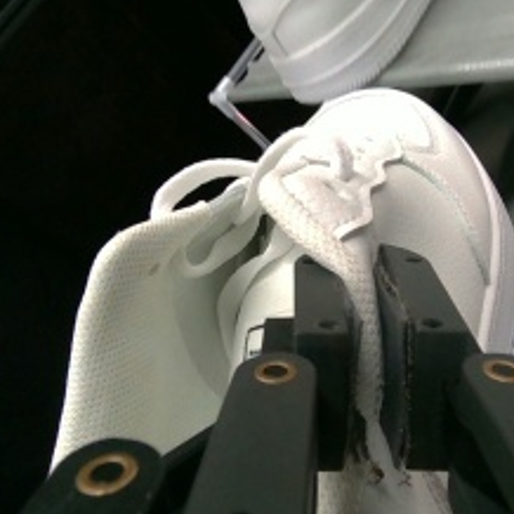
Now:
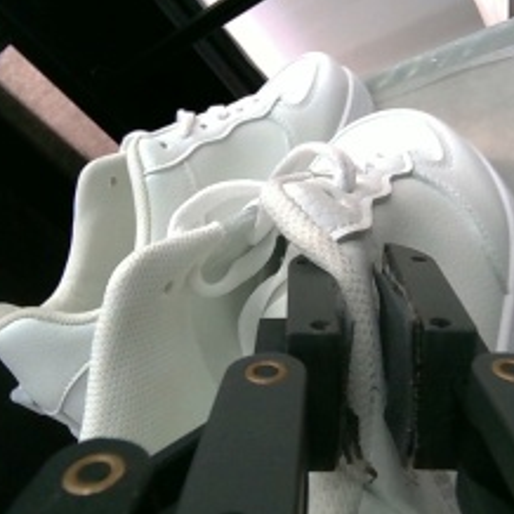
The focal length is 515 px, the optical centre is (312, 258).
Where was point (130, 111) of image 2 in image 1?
out of view
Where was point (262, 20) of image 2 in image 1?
out of view
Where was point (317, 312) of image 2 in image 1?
on the gripper
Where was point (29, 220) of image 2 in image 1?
[201, 15]
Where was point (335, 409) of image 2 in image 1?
on the gripper
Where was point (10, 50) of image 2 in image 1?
out of view
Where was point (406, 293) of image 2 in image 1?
on the gripper
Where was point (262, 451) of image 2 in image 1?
on the gripper
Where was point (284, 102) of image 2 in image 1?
out of view
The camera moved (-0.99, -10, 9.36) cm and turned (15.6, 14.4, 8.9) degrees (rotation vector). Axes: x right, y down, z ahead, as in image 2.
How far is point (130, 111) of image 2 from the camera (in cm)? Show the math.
Same point in image 1: out of view, so can't triangulate
Depth by eye ≈ 140.7 cm
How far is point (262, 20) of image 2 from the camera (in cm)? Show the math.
Same point in image 1: out of view, so can't triangulate
Depth by eye ≈ 125.3 cm
